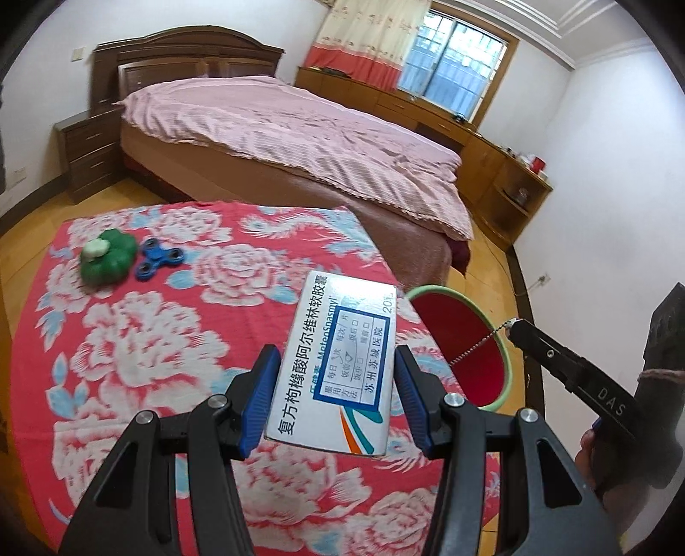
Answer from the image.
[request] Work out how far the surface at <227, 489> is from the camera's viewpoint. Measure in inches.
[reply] Depth: 1.7 inches.
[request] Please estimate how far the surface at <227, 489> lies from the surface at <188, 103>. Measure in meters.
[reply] Around 1.638 meters.
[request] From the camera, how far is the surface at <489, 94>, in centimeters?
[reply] It's 217.8 centimeters away.
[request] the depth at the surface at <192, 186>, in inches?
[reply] The surface at <192, 186> sits about 39.1 inches away.
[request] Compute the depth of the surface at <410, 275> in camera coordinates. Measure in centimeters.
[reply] The camera is 83.8 centimeters from the surface at <410, 275>.
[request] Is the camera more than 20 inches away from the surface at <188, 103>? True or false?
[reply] True
